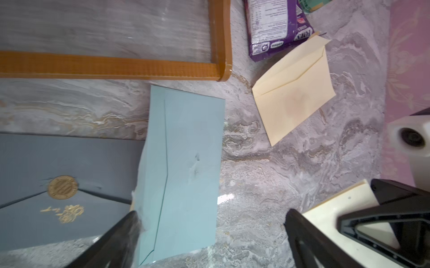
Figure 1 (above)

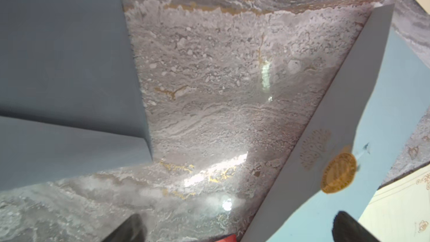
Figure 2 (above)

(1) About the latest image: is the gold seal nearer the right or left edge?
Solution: right
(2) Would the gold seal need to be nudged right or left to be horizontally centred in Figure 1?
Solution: right
